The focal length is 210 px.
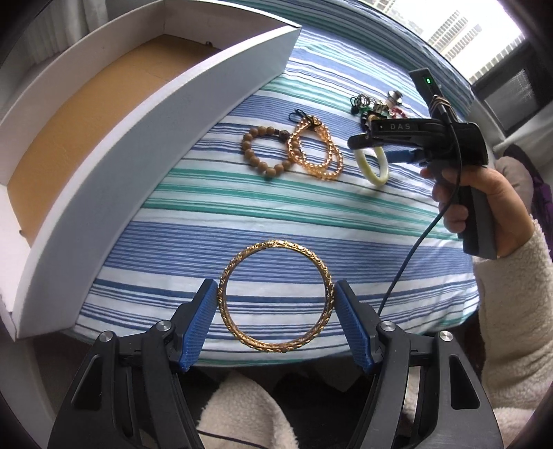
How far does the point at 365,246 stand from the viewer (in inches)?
9.65

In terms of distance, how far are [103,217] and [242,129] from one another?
18.6 cm

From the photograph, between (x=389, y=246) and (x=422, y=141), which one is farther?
(x=389, y=246)

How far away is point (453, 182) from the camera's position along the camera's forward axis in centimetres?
15.4

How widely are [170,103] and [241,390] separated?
13.72 inches

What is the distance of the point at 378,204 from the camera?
267 millimetres

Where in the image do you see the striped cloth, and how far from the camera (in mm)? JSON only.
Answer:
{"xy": [276, 214], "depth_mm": 226}

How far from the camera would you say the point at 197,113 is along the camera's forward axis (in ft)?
0.591

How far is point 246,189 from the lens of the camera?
225 mm

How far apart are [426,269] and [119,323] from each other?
0.408m

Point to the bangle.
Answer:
[373, 165]

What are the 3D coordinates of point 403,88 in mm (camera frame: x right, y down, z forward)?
(345, -378, 401)

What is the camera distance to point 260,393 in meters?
0.239

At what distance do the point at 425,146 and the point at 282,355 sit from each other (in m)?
0.262

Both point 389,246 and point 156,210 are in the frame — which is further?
point 389,246

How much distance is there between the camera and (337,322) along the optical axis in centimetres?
21.3

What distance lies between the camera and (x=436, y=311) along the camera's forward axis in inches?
9.98

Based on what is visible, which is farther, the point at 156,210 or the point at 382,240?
the point at 382,240

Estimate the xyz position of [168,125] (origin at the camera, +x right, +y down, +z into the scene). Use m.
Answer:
(-0.092, -0.089, 0.152)
